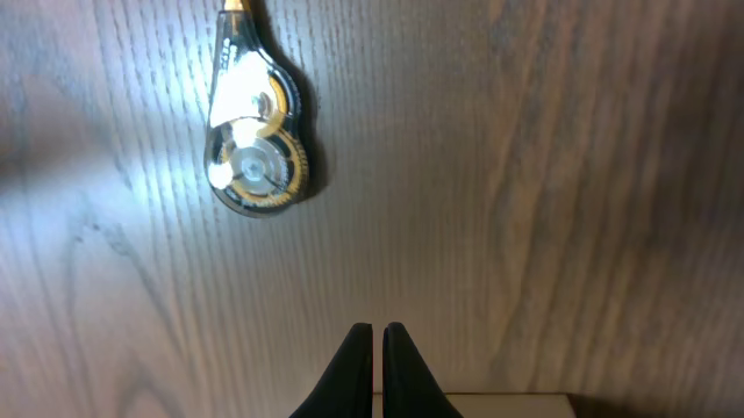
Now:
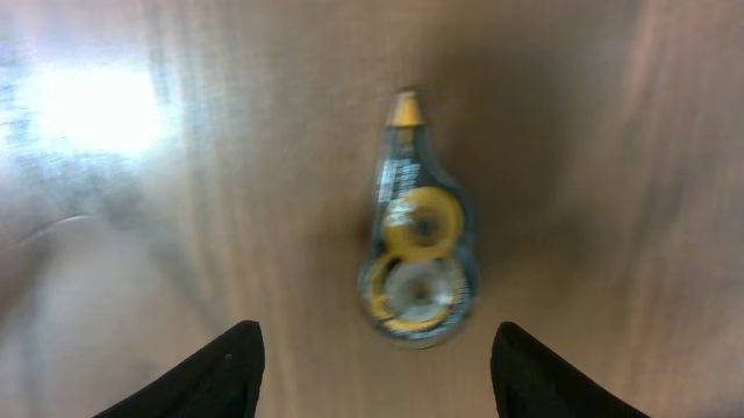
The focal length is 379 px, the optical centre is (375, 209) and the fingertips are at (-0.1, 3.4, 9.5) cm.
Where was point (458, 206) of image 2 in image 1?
[278, 85]
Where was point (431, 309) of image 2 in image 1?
[263, 183]
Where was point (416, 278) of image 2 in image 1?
[248, 150]
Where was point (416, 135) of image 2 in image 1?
[237, 20]
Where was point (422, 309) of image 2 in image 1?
[255, 182]
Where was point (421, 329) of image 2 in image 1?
[253, 199]
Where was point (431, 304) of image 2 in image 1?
[263, 178]
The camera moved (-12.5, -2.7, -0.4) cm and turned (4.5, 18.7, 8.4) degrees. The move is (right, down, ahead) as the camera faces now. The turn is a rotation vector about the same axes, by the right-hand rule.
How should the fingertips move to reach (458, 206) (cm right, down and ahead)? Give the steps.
Same point in image 1: (278, 85)
Lens distortion: small
Without the rotation = (278, 85) rotated by (-4.5, -18.7, -8.4) degrees = (114, 128)
Shift in x = 114 - 458 = -344 px
Pixels from centre = 114 - 375 = -261 px
Depth = (focal length * move right - pixels from centre * move ahead) / shift = (379 * (-12.5) - (-261) * (-0.4)) / (-344) = (-4737.5 - 104.4) / (-344) = -4841.9 / (-344) = 14.1 cm
Right of the camera = (x - centre x) * depth / focal length = (458 - 375) * 14.1 / 379 = 3.1 cm
Down from the camera = (y - centre y) * depth / focal length = (206 - 209) * 14.1 / 379 = -0.1 cm
Offset = (right, down, depth) - fingertips = (3.1, -0.1, 14.1) - (-0.1, 3.4, 9.5) = (3.2, -3.5, 4.6) cm
Would the fingertips close on that exact spot? no
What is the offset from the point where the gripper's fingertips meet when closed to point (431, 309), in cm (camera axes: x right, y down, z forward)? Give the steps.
Same point in image 1: (263, 183)
Lens distortion: small
Without the rotation = (263, 183) rotated by (-4.5, -18.7, -8.4) degrees = (108, 241)
Shift in x = 108 - 431 = -323 px
Pixels from centre = 108 - 375 = -267 px
Depth = (focal length * move right - pixels from centre * move ahead) / shift = (379 * (-12.5) - (-267) * (-0.4)) / (-323) = (-4737.5 - 106.8) / (-323) = -4844.3 / (-323) = 15.0 cm
Right of the camera = (x - centre x) * depth / focal length = (431 - 375) * 15.0 / 379 = 2.2 cm
Down from the camera = (y - centre y) * depth / focal length = (309 - 209) * 15.0 / 379 = 4.0 cm
Offset = (right, down, depth) - fingertips = (2.2, 4.0, 15.0) - (-0.1, 3.4, 9.5) = (2.3, 0.6, 5.5) cm
Would the fingertips close on that exact spot? no
